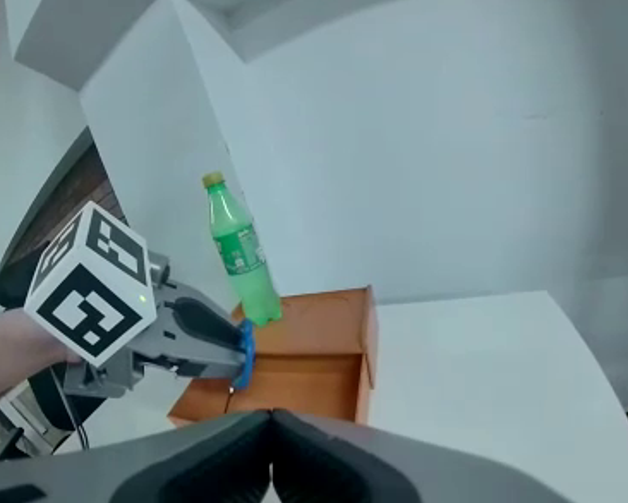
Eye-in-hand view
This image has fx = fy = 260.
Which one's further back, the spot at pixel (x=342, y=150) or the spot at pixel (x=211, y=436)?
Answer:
the spot at pixel (x=342, y=150)
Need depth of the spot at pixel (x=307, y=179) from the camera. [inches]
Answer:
24.5in
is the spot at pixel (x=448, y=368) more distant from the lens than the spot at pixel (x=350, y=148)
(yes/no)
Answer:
no
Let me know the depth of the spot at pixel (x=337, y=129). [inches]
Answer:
22.1in
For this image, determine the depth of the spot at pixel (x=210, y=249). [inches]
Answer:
21.8in
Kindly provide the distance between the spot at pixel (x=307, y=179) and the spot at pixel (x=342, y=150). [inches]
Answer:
4.2in
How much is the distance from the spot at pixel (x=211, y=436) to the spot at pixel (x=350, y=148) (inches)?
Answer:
23.3in
